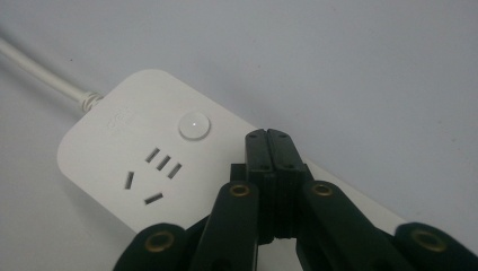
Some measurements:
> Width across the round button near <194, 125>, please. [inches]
Around 0.6 in
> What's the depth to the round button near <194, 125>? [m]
Around 0.114 m
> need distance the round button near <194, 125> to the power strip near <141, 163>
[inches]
Around 1.1 in
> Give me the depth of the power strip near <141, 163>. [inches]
Around 4.2 in
